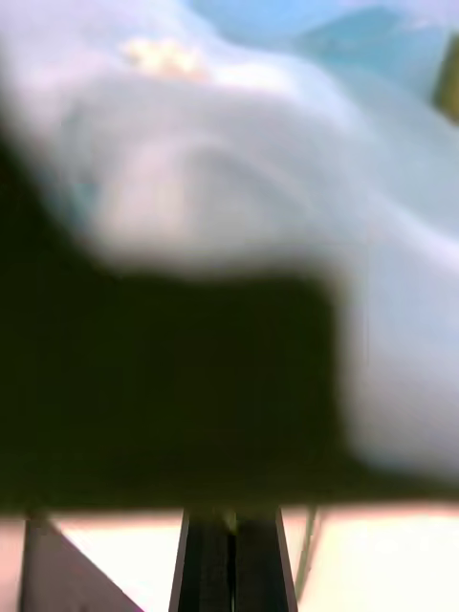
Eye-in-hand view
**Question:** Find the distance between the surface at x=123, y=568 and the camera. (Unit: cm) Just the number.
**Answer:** 48.2

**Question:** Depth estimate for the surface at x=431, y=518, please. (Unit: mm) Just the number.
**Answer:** 253

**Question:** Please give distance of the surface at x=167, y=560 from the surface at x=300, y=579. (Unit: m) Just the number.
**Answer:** 0.184

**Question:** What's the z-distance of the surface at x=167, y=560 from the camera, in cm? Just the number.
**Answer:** 42.8

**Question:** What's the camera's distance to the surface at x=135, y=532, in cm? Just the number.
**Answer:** 47.3

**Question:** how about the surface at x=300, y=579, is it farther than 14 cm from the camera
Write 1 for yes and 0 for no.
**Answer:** 1

